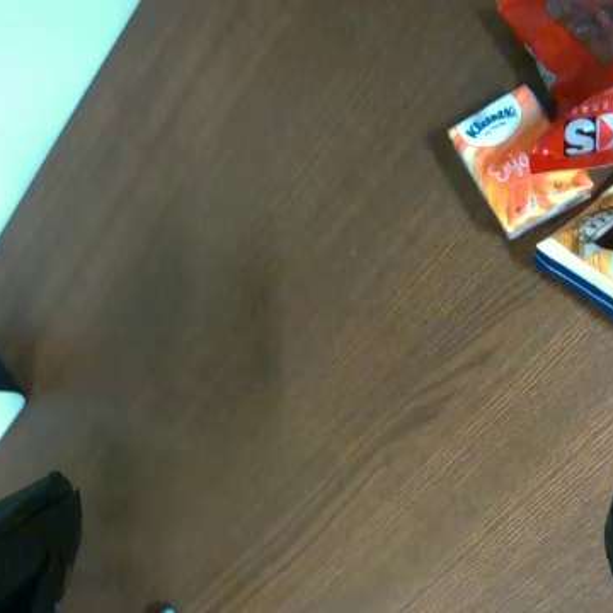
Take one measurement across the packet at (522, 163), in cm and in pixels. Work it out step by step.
True size ≈ 7.4 cm
Opposite edges: (489, 106), (553, 215)
Size in pixels = √((553 - 489)² + (215 - 106)²) = 126 px
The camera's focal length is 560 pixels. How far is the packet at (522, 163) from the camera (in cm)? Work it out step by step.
Depth = focal length · true size / size in pixels = 560 · 7.4 / 126 = 32.9 cm
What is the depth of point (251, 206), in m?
0.42
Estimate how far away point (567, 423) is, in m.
0.33
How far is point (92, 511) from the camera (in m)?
0.47
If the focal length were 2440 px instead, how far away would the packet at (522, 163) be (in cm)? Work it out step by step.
Depth = focal length · true size / size in pixels = 2440 · 7.4 / 126 = 143.3 cm
